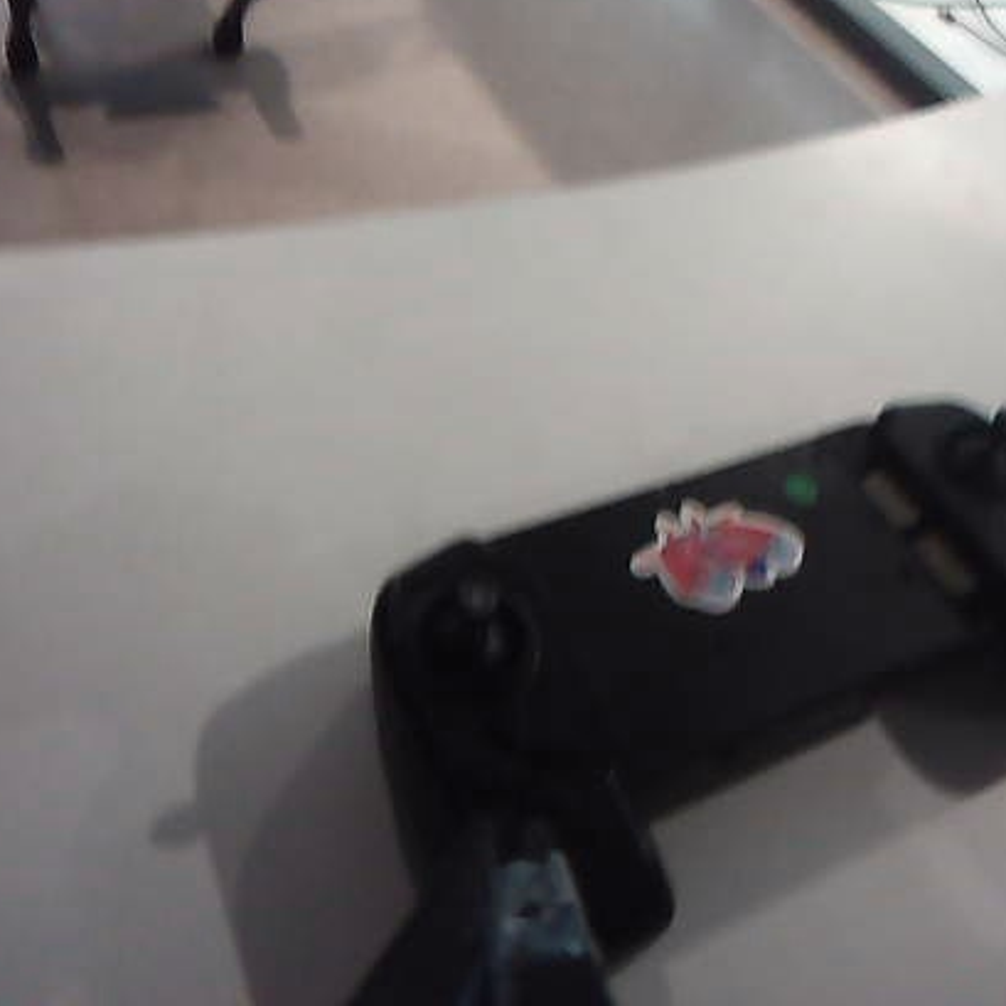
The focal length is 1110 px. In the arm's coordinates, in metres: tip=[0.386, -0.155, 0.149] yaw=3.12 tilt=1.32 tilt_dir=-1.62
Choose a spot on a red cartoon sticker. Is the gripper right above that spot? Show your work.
Red cartoon sticker: pixel (729, 549)
Spot straight below the gripper: below the picture
Gap right in the picture ≈ 0.059 m
Gap up in the picture ≈ 0.167 m
Picture right, in the arm's axes = (cos(yaw), sin(yaw)) = (cos(3.12), sin(3.12)) = (-1.000, 0.022)
Picture up, in the arm's axes = (-sin(yaw), cos(yaw)) = (-0.022, -1.000)
Move = gap right * picture right + gap up * picture up = 0.059 * (-1.000, 0.022) + 0.167 * (-0.022, -1.000) = (-0.063, -0.166) m
Goal = tip + move = (0.386, -0.155) + (-0.063, -0.166) = (0.323, -0.321) m
Length of the move = sqrt((-0.063)^2 + (-0.166)^2) = 0.178 m
Lined up (within 0.02 m)? 0.178 >= 0.02, so no
